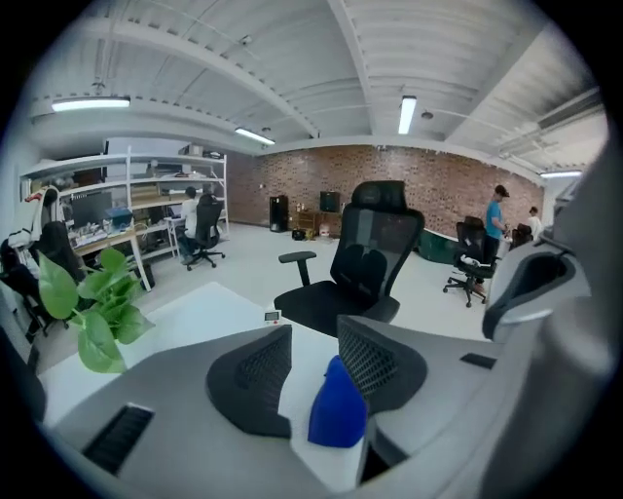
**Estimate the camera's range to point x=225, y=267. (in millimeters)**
around 2006 mm

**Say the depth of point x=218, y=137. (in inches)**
around 106.7 in

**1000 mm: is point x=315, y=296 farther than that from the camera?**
nope

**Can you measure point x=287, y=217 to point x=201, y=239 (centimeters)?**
around 274.0 cm

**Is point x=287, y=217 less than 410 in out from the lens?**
yep

